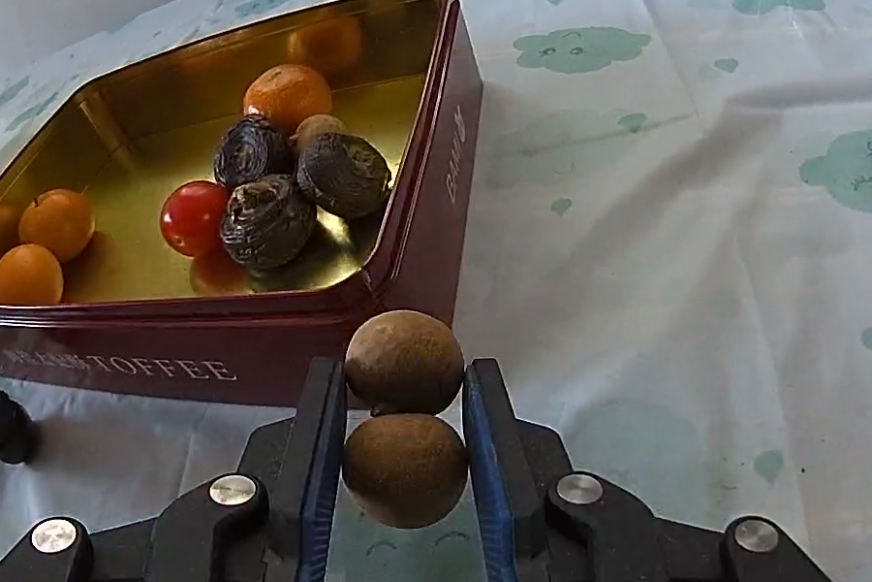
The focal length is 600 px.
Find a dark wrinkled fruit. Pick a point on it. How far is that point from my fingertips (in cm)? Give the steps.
Where the fingertips would meet: pixel (407, 388), depth ≈ 12.9 cm
Dark wrinkled fruit: pixel (267, 223), depth ≈ 20.6 cm
Ahead = object depth - fingertip depth = 20.6 - 12.9 = 7.7 cm
Right of the fingertips ≈ -4.8 cm
Down from the fingertips ≈ -3.7 cm
Straight-line distance = sqrt(ahead^2 + right^2 + down^2) = sqrt(7.7^2 + (-4.8)^2 + (-3.7)^2) = 9.8 cm
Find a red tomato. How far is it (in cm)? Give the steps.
Position in the image: (192, 214)
Opposite edges: (185, 255), (198, 181)
Span in the image = sqrt((198 - 185)^2 + (255 - 181)^2) = 75 px
Physical span ≈ 3.0 cm
Distance = focal length * physical span / span in the image = 600 * 3.0 / 75 = 24.0 cm
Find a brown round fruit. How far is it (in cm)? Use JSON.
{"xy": [402, 464], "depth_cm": 10.4}
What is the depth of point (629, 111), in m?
0.221
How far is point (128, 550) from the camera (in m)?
0.069
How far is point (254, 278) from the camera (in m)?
0.220
